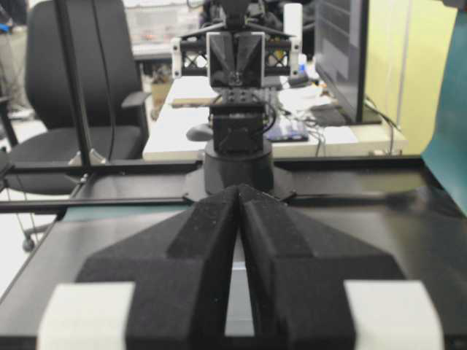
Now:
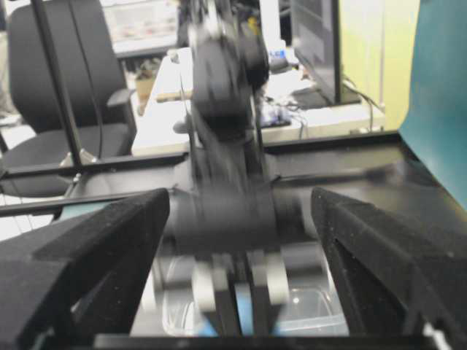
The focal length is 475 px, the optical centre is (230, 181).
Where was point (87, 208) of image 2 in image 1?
[94, 210]
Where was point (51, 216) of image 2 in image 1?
[54, 216]
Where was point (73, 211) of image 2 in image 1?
[78, 213]
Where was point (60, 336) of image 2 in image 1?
on the gripper
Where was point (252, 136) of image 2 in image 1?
moved
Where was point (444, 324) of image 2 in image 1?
on the gripper
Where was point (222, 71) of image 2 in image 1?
moved
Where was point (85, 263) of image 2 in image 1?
on the gripper
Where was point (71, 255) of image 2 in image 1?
on the gripper
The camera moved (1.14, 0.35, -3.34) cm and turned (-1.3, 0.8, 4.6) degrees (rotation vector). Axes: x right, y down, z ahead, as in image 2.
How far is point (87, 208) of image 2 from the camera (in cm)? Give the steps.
In image 1: (94, 210)
Lens distortion: small
Corrected for the turn = (94, 210) rotated by (1.3, -0.8, -4.6) degrees = (89, 210)
Disparity in x = 89 - 87 = 2 px, too small to triangulate
Estimated depth ≈ 73.4 cm
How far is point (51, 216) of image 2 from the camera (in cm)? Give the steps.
In image 1: (54, 216)
Lens distortion: small
Corrected for the turn = (54, 216) rotated by (1.3, -0.8, -4.6) degrees = (50, 220)
Disparity in y = 220 - 216 = 4 px, too small to triangulate
Estimated depth ≈ 75.5 cm
